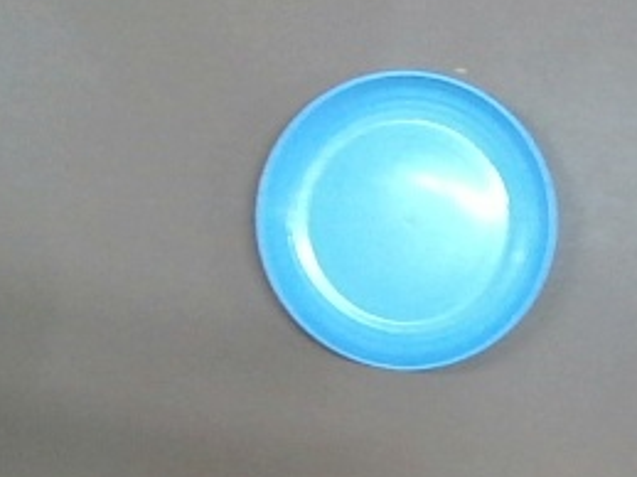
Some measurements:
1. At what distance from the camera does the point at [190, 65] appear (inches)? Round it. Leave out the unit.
27
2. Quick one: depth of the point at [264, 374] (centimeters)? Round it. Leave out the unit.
68
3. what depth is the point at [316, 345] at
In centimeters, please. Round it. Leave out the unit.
67
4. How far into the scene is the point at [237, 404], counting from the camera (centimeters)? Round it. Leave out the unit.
68
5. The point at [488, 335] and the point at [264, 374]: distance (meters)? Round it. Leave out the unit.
0.16
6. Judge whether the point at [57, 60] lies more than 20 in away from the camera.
yep
